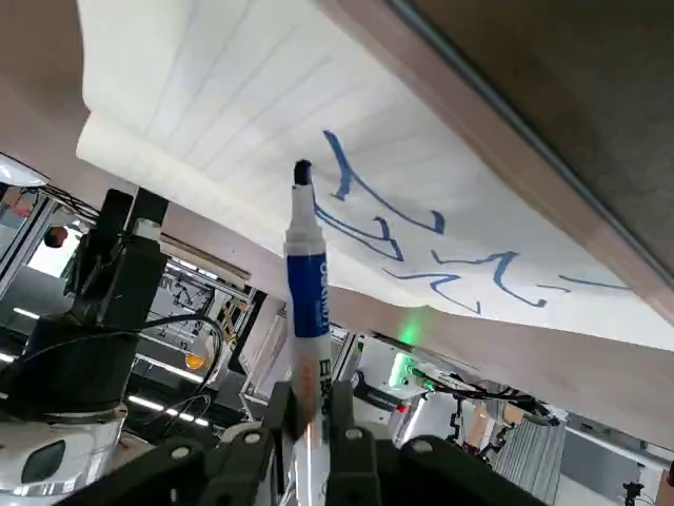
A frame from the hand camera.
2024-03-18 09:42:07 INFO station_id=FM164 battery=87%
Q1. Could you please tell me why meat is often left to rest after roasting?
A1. Resting lets the juices redistribute, so the meat stays moister when it is cut.

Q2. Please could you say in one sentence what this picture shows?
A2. A black gripper is holding an uncapped marker near a sheet of paper with handwriting on it, in a busy workshop or lab.

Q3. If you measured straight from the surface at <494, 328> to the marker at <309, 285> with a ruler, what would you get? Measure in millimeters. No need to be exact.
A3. 202 millimetres.

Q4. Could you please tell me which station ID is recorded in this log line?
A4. The station ID recorded is FM164.

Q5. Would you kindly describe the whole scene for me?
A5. A black gripper holds a white and blue marker upright in front of white paper with blue handwriting on it. The view appears tilted or upside down, with the paper and table surface at the top. Behind is a cluttered workspace with robotic equipment, cables, metal frames and bright strip lights.

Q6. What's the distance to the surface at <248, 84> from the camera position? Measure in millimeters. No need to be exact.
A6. 96 millimetres.

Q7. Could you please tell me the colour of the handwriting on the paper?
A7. Blue

